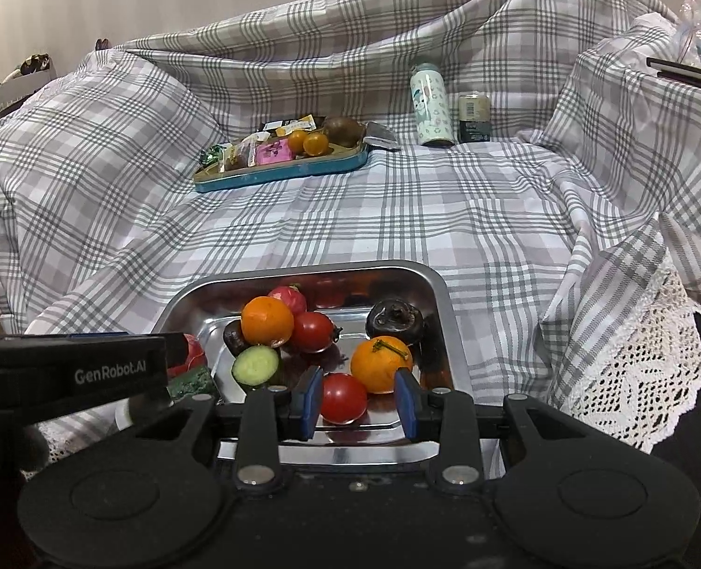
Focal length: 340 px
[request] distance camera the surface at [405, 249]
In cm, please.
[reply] About 33.7 cm.
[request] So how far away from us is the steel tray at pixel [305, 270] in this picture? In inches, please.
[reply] Around 12.3 in.
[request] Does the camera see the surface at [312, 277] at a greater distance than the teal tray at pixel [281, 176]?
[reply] no
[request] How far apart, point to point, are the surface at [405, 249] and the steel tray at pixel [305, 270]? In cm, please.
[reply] Close to 9.9 cm.
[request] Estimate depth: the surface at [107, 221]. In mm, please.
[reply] 451 mm.
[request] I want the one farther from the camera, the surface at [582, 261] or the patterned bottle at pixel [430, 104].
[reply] That would be the patterned bottle at pixel [430, 104].
